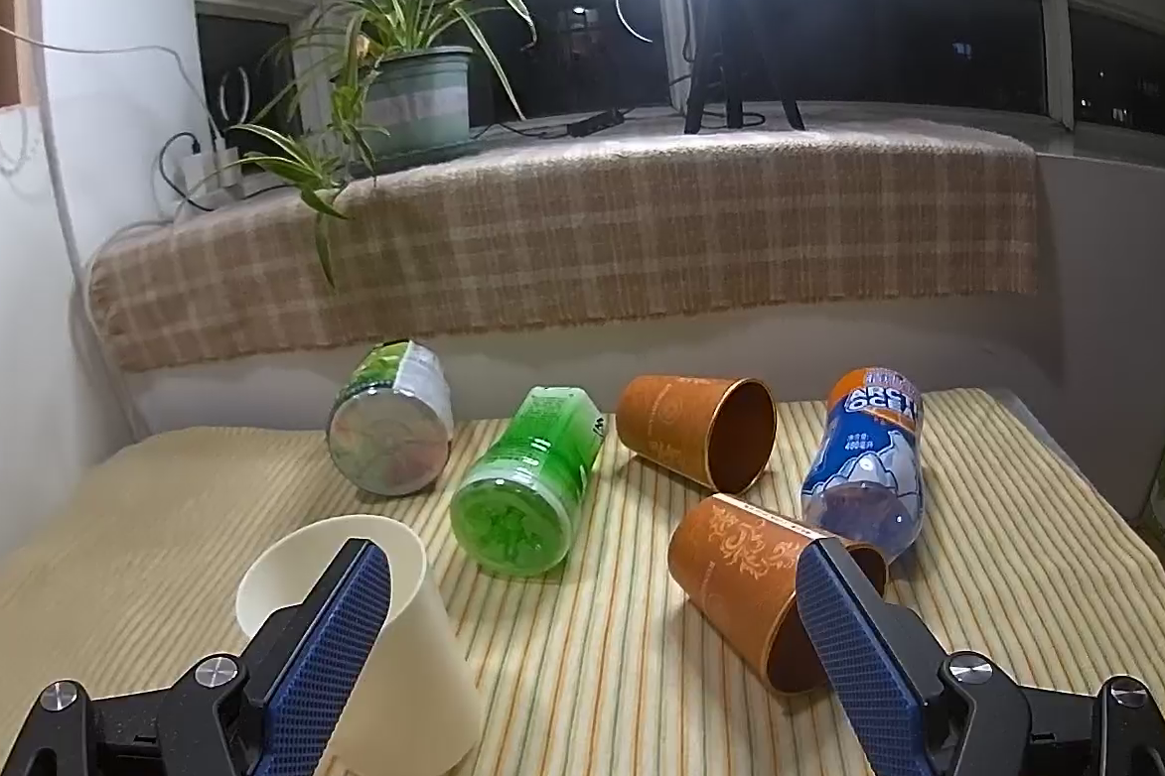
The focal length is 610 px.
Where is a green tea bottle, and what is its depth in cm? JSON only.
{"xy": [518, 502], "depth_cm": 29.9}
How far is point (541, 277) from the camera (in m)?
0.473
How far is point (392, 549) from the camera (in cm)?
21.6
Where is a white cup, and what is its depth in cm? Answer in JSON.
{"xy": [414, 709], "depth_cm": 18.9}
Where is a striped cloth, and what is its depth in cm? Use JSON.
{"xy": [646, 224], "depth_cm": 45.0}
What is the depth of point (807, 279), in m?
0.461
